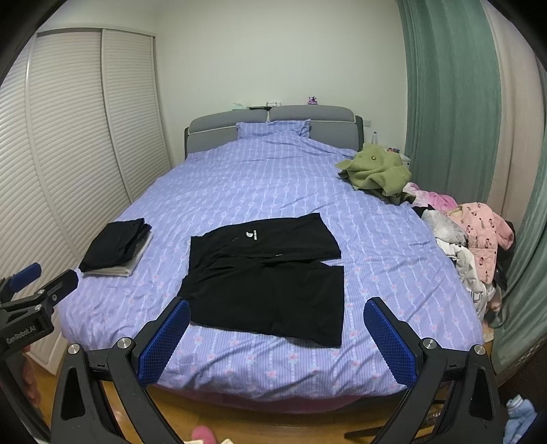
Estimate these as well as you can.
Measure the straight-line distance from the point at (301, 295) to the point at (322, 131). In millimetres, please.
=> 1758
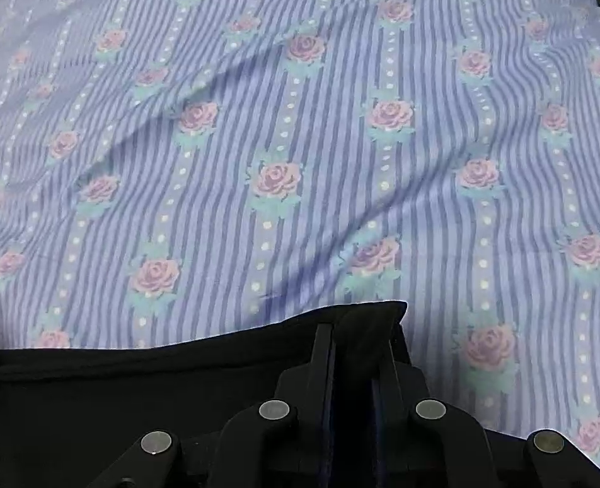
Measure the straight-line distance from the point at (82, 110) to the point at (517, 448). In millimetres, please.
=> 272
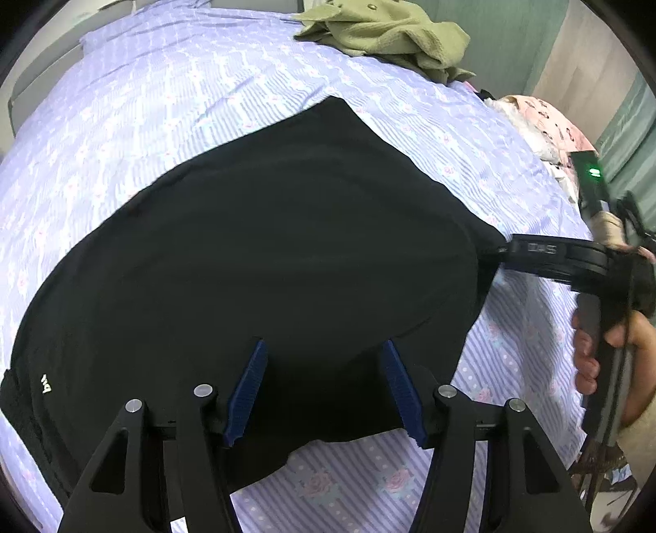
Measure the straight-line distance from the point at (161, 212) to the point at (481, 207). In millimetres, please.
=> 339
